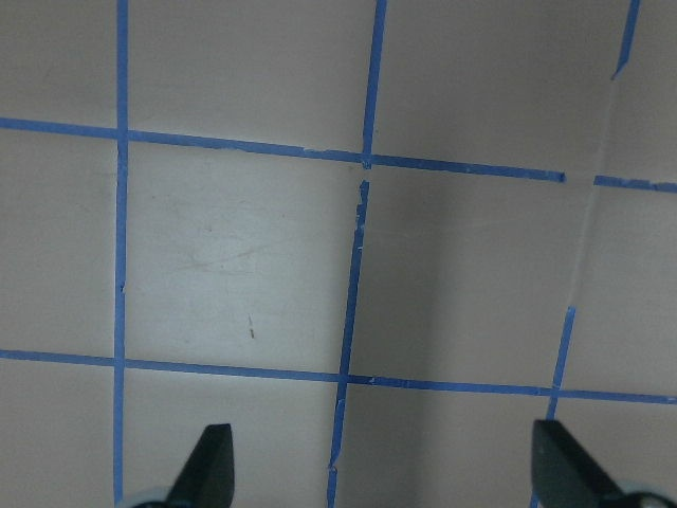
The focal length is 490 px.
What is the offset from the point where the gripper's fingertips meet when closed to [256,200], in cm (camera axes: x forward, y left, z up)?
(33.4, 9.9, 11.2)

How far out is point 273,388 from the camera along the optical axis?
21.17 inches

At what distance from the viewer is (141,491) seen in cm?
55.6

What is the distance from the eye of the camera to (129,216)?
49.2 cm

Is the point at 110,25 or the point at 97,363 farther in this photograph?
the point at 97,363

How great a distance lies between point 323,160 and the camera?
489mm

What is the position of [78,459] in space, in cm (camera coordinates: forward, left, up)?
(54.5, 29.5, -23.1)

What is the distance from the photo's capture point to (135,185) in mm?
486

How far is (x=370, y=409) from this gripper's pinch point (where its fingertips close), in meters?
0.41

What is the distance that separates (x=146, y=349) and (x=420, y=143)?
359mm

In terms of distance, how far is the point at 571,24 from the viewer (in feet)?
1.55

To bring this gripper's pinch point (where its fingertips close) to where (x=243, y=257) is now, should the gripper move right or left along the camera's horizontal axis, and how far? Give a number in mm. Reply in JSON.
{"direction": "left", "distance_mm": 115}

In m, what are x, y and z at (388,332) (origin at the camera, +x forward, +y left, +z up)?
(0.530, -0.049, -0.086)

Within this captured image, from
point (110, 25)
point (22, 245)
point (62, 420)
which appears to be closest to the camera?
point (110, 25)

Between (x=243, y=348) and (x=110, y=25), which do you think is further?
(x=243, y=348)

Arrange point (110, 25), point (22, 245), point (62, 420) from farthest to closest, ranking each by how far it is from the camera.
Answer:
point (62, 420) → point (22, 245) → point (110, 25)

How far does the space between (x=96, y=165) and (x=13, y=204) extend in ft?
0.31

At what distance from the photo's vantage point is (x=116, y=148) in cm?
47.8

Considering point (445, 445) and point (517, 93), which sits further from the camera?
point (445, 445)

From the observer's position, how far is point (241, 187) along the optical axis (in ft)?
1.61

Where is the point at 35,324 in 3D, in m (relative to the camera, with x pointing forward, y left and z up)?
(0.510, 0.322, -0.075)

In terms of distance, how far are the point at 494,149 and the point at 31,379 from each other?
544 mm

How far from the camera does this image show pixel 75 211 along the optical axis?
48.8 cm

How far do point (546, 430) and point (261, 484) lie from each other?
500 millimetres

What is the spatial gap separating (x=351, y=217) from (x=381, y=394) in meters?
0.20

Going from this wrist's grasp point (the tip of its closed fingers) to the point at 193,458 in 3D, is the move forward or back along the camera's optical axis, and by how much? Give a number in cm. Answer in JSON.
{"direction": "back", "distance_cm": 3.6}

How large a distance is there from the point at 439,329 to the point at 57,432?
0.43 metres
